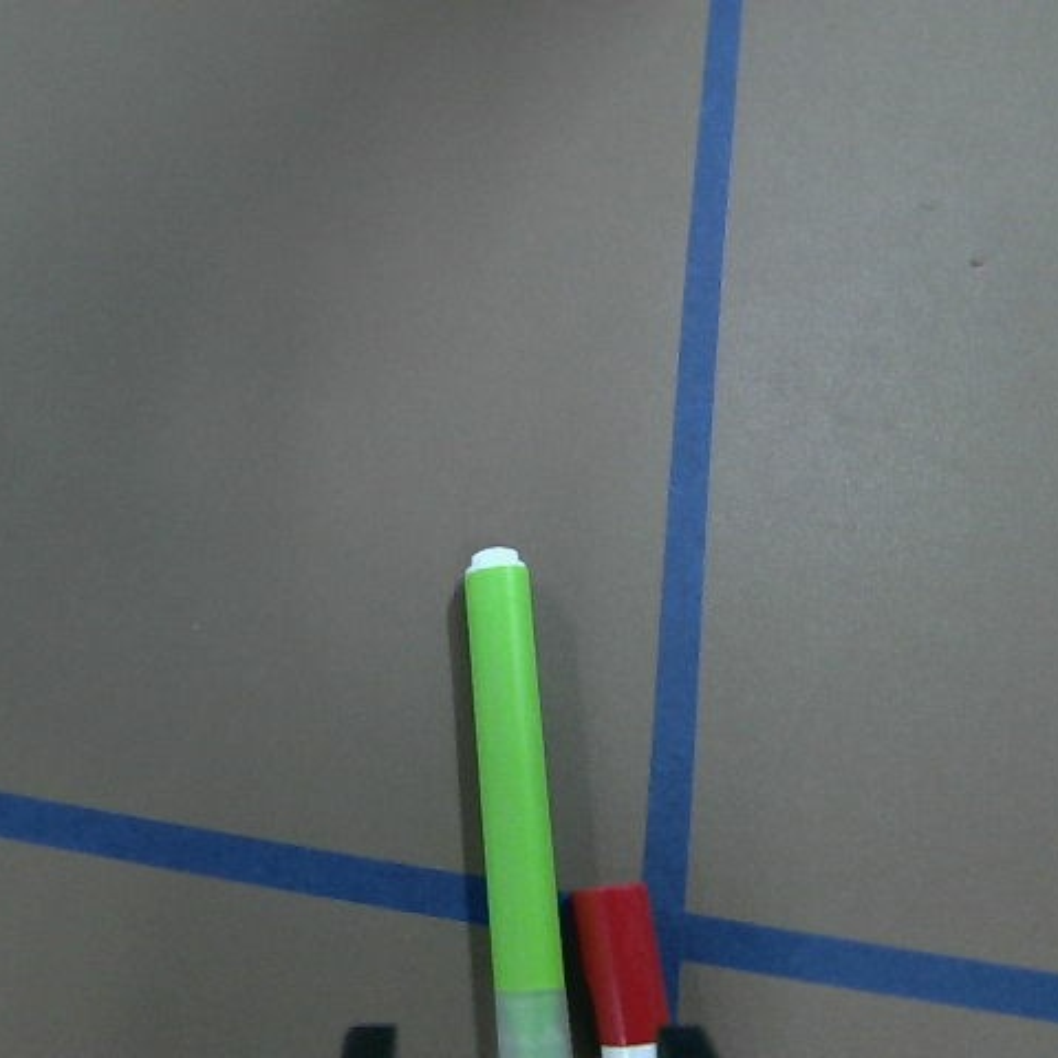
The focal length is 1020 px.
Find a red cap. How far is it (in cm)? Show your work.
Position in the image: (620, 957)
Endpoints: (584, 972), (657, 959)
Apparent size = √((657 - 584)² + (972 - 959)²) = 74 px
Real size ≈ 1.6 cm
Distance = focal length · real size / apparent size = 1020 · 1.6 / 74 = 22.1 cm
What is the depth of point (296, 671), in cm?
24.8
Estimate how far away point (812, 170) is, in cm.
29.5
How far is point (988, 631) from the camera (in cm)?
24.7
